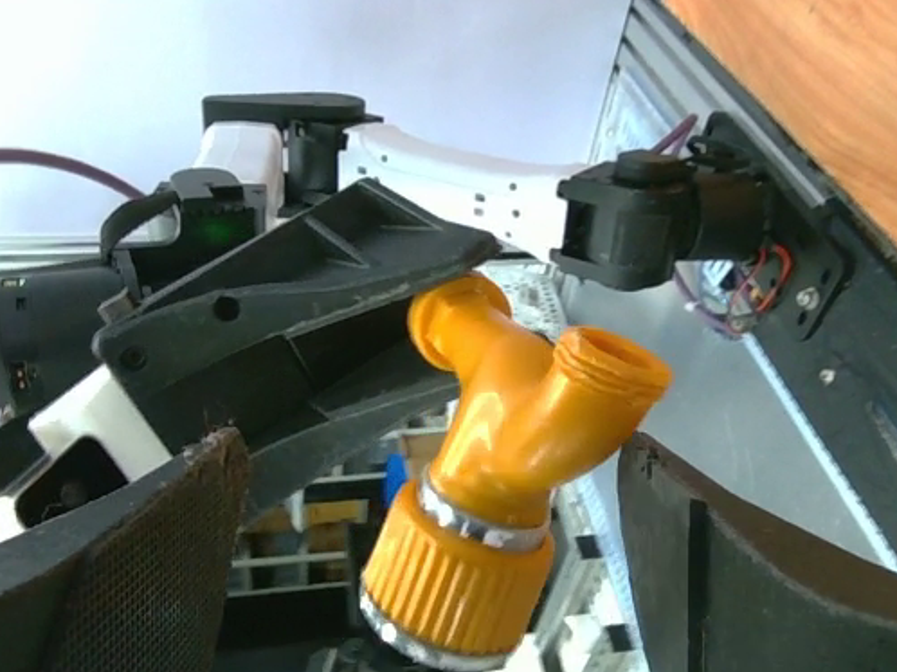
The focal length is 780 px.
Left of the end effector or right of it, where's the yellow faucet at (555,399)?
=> right
